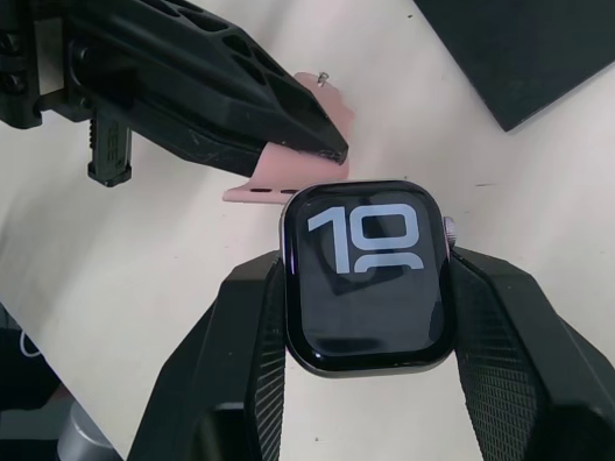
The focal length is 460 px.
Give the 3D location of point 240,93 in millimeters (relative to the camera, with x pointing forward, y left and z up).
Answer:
(106, 16, 32)

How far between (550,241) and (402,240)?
11.1cm

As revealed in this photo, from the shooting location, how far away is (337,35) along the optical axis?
23.3 cm

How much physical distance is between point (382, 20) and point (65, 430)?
393 mm

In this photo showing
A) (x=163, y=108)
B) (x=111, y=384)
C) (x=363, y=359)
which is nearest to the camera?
(x=363, y=359)

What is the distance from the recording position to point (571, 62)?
0.176 meters

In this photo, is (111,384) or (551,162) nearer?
(551,162)

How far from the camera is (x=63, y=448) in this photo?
37.9 centimetres

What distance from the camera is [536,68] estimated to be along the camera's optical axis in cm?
18.1

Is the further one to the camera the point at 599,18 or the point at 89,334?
the point at 89,334

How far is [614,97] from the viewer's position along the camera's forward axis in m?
0.171

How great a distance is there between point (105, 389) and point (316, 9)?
0.237 meters

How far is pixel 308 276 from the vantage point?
0.092 meters

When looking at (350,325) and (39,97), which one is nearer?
(350,325)

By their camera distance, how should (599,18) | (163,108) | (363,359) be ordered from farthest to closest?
(599,18) → (163,108) → (363,359)

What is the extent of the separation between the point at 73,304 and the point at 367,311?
240 millimetres

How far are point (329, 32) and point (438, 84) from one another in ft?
0.227

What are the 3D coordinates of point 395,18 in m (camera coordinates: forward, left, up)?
(0.218, -0.043, 0.104)

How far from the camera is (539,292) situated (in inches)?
2.83

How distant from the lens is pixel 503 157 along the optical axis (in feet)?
0.613

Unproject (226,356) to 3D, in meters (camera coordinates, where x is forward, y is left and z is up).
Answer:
(0.064, 0.011, -0.017)

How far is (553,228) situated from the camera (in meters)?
0.175

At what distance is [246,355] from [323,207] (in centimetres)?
4.1
